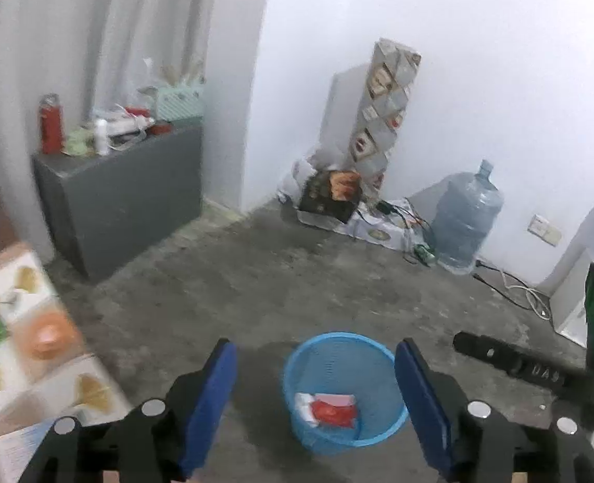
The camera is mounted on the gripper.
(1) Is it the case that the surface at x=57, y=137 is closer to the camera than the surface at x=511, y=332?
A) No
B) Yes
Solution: B
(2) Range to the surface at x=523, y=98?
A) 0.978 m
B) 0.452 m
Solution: A
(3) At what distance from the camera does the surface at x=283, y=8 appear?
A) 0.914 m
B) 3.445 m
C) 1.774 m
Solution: A
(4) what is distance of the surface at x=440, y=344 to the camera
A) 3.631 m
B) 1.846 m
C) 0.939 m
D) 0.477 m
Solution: C
